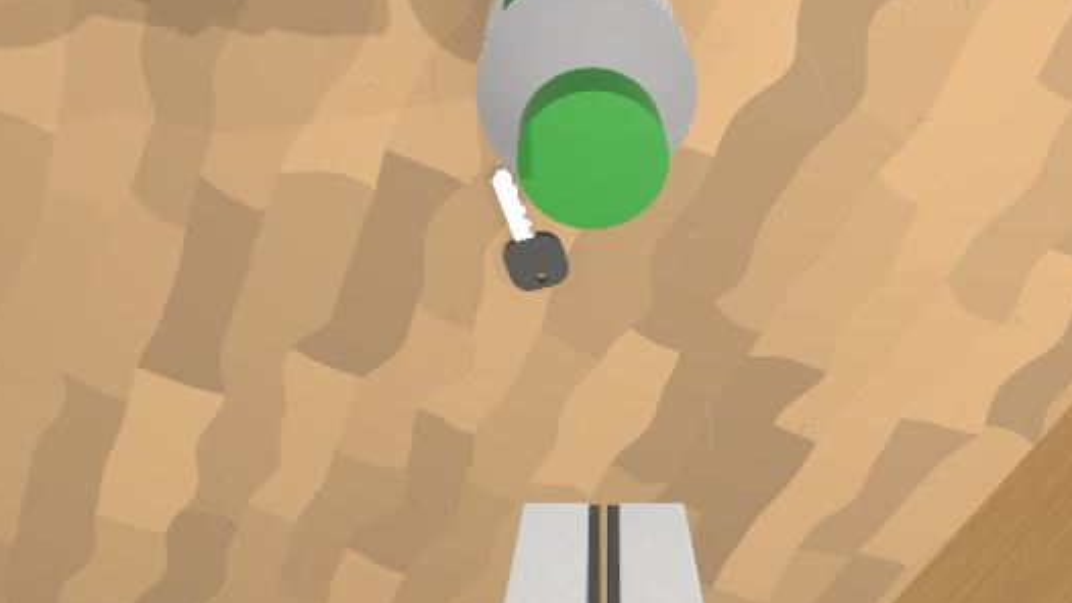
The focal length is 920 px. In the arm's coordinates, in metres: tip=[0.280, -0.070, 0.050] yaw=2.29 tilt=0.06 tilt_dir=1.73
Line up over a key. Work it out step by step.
Key: at (528, 243)
Going straight down, the gripper lands at: (580, 193)
Offset right in the image ≈ -0.015 m
Offset up in the image ≈ -0.066 m
Image right, in the arm's axes = (cos(yaw), sin(yaw)) = (cos(2.29), sin(2.29)) = (-0.659, 0.752)
Image up, in the arm's axes = (-sin(yaw), cos(yaw)) = (-0.752, -0.659)
Move = offset right × image right + offset up × image up = -0.015 × (-0.659, 0.752) + (-0.066) × (-0.752, -0.659) = (0.060, 0.032) m
Target = tip + move = (0.280, -0.070) + (0.060, 0.032) = (0.340, -0.038) m
Distance to move = √(0.060² + 0.032²) = 0.068 m
Already lined up (within 0.02 m)? 0.068 ≥ 0.02, so no
